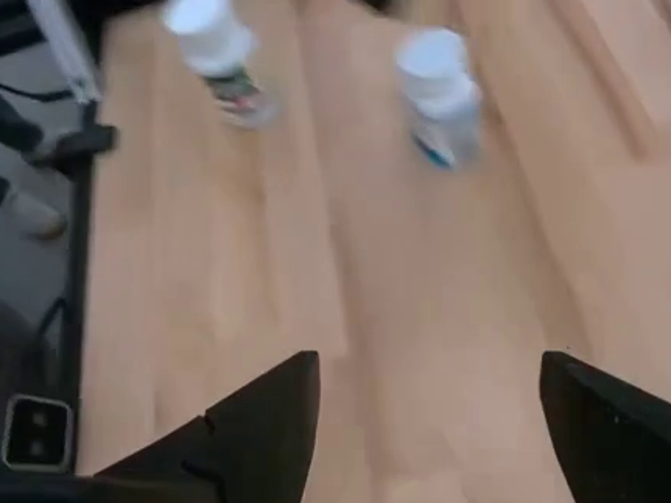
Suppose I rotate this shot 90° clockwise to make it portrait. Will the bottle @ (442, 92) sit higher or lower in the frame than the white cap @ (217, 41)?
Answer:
lower
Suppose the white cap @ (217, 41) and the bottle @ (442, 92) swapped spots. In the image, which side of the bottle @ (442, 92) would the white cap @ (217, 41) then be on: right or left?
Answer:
right
